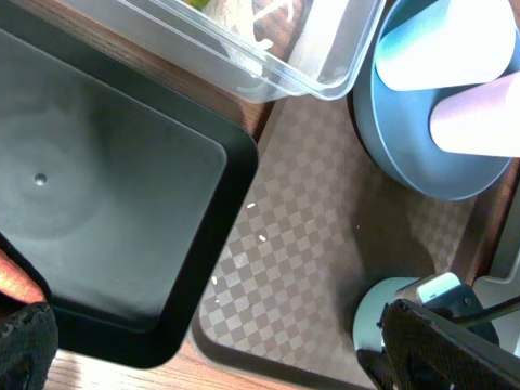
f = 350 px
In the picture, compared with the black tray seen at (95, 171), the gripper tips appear lower.
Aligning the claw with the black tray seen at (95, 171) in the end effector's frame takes 9 cm left and 3 cm down.
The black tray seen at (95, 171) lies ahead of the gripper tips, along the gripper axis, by 17 cm.
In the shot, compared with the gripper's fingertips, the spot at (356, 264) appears higher.
